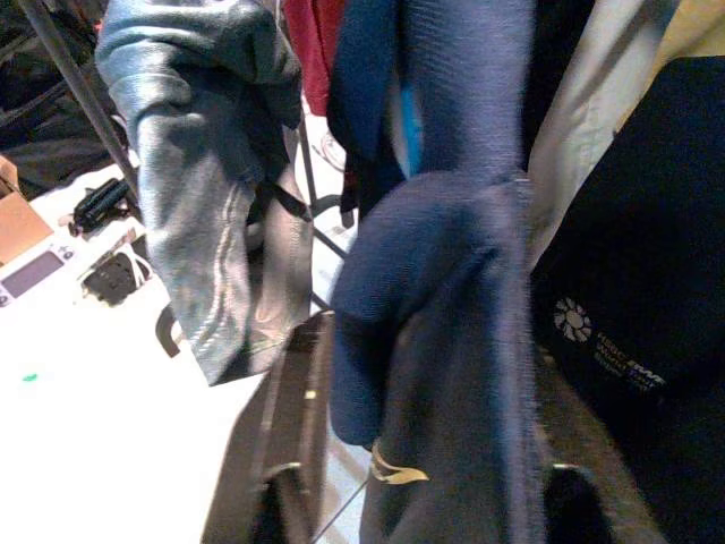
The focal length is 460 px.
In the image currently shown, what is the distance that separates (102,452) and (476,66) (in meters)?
0.954

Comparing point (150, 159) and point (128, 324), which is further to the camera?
point (128, 324)

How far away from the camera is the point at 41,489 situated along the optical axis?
2.591 feet

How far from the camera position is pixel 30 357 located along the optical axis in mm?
903

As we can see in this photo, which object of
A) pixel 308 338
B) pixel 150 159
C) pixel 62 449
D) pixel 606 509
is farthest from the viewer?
pixel 62 449

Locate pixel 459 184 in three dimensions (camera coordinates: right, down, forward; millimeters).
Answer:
(17, -14, 79)

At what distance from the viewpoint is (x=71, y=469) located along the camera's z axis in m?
0.803

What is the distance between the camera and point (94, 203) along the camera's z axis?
3.468 feet

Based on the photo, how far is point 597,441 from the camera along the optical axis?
0.229 feet

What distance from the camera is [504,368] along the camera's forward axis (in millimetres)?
63

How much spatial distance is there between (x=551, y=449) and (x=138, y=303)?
40.37 inches

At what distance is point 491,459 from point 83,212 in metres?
1.170

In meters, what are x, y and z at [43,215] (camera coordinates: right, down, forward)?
(-0.742, -0.114, 1.072)

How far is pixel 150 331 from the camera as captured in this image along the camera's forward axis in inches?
36.59

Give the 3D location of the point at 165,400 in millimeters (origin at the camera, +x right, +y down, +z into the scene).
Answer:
(-367, 255, 860)

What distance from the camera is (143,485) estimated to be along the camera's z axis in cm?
78.9

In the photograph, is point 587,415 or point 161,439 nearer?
point 587,415

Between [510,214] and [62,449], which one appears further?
[62,449]

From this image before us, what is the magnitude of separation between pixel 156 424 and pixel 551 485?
35.75 inches

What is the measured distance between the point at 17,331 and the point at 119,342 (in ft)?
0.705

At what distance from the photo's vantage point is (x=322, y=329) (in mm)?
108

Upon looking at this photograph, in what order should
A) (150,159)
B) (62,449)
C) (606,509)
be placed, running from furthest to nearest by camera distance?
(62,449) > (150,159) > (606,509)

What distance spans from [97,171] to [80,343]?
0.500 meters
